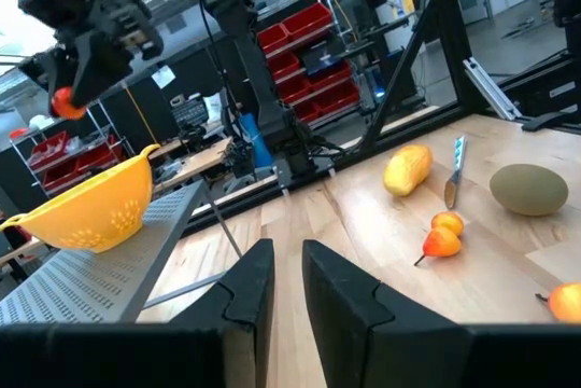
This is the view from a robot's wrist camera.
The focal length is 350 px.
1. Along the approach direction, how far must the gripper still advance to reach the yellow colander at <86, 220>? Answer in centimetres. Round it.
Around 22 centimetres to go.
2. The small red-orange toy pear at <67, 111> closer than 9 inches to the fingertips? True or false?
false
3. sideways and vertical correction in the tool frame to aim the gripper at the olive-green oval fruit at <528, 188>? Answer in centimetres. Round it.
Move 26 centimetres to the right and 5 centimetres down.
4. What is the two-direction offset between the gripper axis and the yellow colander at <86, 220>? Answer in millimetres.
The sideways and vertical offset from the gripper's axis to the yellow colander at <86, 220> is 179 millimetres to the left and 82 millimetres down.
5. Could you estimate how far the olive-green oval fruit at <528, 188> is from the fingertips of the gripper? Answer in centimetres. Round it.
approx 36 centimetres
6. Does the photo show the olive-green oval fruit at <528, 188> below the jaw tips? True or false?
False.
